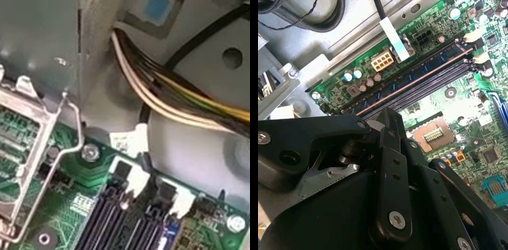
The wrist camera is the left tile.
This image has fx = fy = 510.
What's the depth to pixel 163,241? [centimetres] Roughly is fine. ~20 centimetres
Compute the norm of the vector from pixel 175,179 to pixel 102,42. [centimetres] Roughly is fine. ~7 centimetres
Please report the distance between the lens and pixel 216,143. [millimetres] ~243 millimetres
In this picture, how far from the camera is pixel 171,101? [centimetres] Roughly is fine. ~23 centimetres
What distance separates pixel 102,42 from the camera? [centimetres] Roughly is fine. ~20 centimetres
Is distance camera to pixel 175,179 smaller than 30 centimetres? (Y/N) Y
